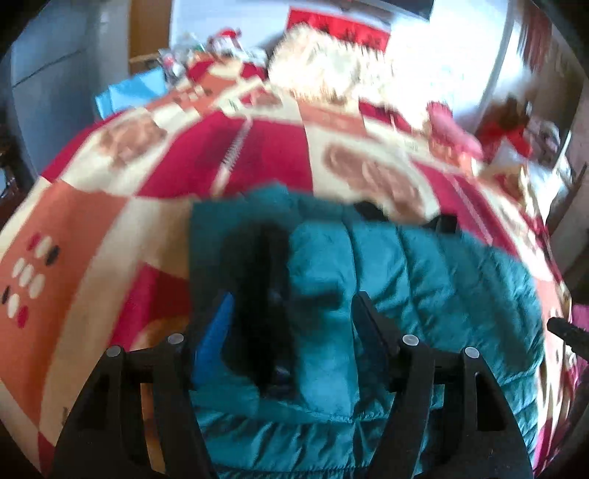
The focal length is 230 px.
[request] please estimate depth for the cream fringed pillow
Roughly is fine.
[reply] 28 inches.
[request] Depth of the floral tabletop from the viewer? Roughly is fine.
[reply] No floral tabletop in this image.
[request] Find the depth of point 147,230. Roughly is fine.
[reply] 9 inches.
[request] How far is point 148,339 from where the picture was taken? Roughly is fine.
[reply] 6 inches.
